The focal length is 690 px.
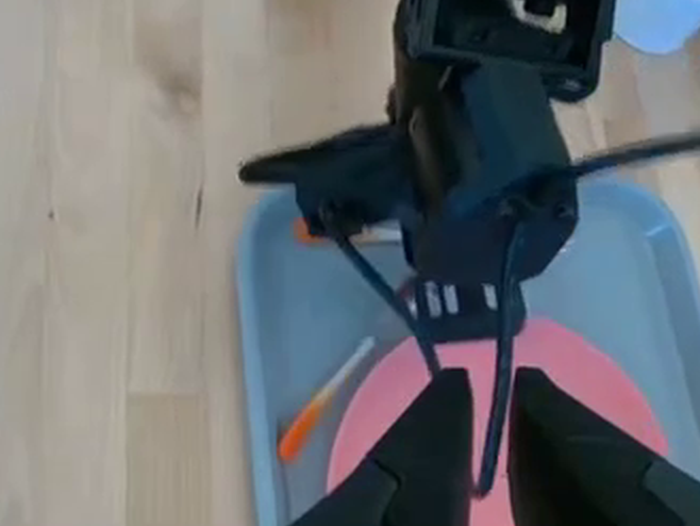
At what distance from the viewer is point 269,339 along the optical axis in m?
0.443

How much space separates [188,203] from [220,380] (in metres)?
0.119

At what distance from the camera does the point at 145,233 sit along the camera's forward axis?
45.1 centimetres

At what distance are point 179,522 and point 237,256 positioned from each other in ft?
0.543

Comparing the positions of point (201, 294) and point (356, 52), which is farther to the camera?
point (356, 52)

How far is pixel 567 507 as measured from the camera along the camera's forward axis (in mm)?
73

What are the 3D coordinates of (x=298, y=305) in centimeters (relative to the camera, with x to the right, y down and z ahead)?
(-3.3, 2.8, 45.6)

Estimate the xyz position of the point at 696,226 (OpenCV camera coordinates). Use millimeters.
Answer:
(298, -31, 570)

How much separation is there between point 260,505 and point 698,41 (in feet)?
1.911

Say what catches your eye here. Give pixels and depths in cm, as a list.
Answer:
- orange-handled fork (311, 418): 43.0 cm

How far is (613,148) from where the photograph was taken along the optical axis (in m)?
0.576

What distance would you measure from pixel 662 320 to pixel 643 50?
261 mm

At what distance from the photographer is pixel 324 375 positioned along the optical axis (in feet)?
1.457

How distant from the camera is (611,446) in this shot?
75 mm

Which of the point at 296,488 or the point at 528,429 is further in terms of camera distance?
the point at 296,488

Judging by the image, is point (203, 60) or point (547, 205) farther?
point (203, 60)

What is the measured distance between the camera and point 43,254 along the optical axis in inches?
16.99

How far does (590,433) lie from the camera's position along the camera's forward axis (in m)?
0.079
